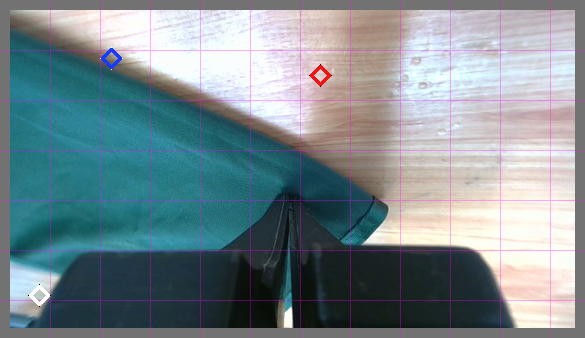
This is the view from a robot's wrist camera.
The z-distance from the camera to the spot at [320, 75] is 111 mm.
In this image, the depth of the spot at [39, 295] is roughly 334 mm.
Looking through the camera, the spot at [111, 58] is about 126 mm away.
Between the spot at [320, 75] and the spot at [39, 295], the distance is 423 mm.
